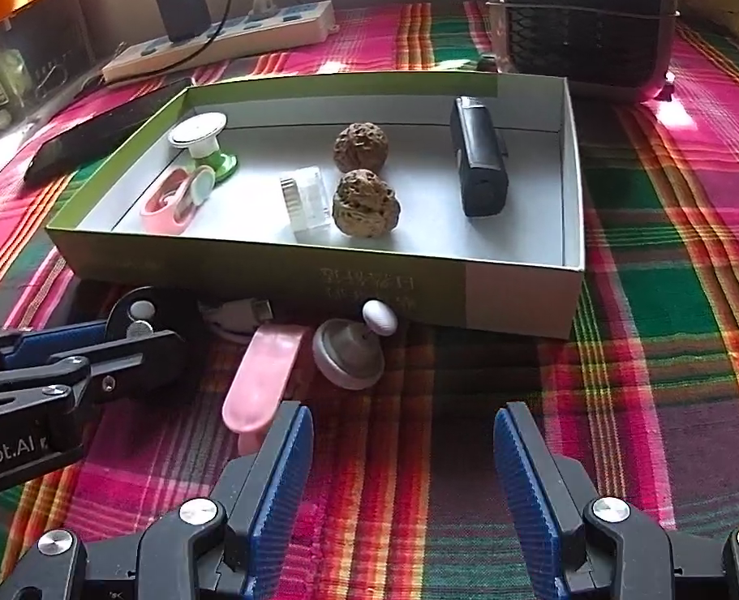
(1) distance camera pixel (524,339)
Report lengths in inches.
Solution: 7in.
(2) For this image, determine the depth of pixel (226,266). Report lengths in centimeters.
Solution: 19cm.
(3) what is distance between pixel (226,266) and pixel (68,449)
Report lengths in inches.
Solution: 4in.
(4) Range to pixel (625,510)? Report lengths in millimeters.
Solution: 74mm.
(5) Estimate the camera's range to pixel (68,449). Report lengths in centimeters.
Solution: 10cm.
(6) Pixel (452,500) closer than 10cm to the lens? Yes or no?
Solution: No.
